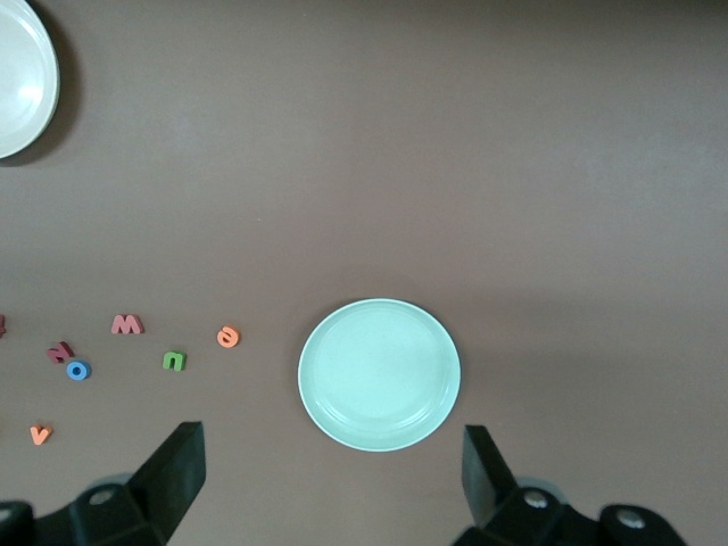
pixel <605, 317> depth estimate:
55.1cm
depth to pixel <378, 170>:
52.2cm
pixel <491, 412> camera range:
57.2cm
